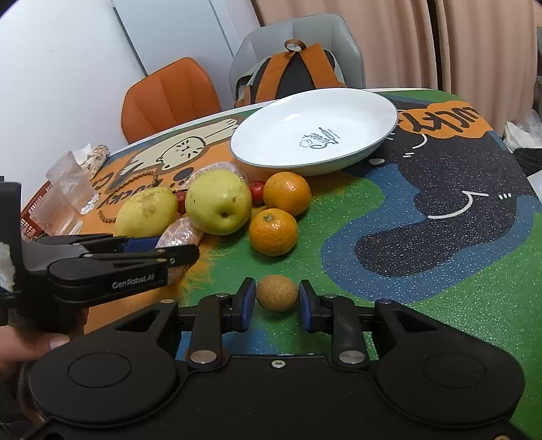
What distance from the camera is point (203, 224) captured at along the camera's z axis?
0.702 feet

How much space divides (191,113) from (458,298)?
46.40 inches

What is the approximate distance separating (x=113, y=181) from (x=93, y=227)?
0.16m

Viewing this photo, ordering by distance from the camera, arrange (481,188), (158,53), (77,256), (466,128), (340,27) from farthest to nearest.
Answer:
(158,53) > (340,27) > (466,128) > (481,188) > (77,256)

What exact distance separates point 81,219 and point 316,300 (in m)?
0.53

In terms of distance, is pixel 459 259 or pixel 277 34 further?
pixel 277 34

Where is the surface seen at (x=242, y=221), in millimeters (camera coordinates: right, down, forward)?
(-32, -2, 222)

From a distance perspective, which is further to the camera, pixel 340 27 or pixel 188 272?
pixel 340 27

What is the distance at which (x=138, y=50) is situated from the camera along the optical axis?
0.91 m

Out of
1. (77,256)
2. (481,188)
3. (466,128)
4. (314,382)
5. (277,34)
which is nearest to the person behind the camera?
(314,382)

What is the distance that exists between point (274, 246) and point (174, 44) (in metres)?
1.21

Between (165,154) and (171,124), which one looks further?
(171,124)

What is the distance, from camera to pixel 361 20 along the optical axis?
1.00 m

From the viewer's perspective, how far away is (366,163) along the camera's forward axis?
10.26 inches

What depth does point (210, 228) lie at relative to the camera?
0.21 metres

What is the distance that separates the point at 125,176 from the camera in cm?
47.1

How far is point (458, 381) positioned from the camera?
0.126ft

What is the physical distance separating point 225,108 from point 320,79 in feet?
2.02

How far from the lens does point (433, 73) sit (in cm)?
107.7

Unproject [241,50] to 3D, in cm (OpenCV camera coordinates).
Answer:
(-13.6, -62.9, 75.3)

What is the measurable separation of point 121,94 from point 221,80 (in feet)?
1.66

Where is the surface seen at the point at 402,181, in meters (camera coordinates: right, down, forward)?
(0.123, -0.042, 0.227)

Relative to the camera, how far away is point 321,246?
20.6 centimetres
